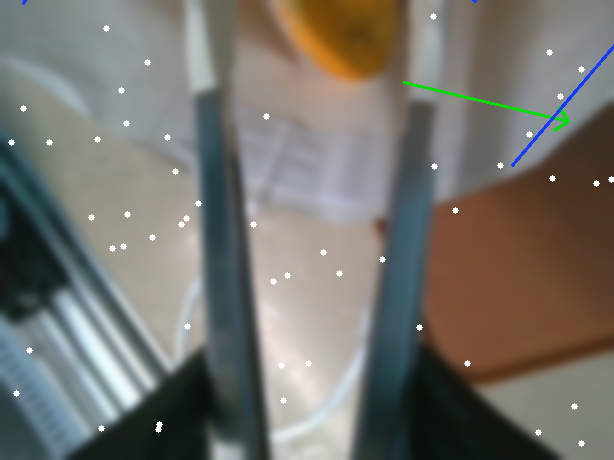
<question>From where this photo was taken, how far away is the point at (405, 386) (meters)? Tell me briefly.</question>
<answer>Somewhere near 0.075 metres.</answer>
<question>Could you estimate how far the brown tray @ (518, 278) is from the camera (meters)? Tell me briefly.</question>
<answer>Around 0.264 metres.</answer>
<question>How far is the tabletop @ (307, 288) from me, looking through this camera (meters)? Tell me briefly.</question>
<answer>0.296 metres from the camera.</answer>
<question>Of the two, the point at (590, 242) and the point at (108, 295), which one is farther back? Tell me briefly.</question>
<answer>The point at (108, 295) sits farther back.</answer>
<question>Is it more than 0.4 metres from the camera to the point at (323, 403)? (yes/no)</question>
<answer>No</answer>
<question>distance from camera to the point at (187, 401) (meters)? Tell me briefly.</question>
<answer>Around 0.068 metres.</answer>
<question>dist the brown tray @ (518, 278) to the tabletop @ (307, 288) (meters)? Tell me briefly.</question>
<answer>Looks like 0.153 metres.</answer>
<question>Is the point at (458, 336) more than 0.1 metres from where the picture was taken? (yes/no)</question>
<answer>Yes</answer>
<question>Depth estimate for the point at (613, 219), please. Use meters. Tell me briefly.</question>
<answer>I'd estimate 0.252 metres.</answer>
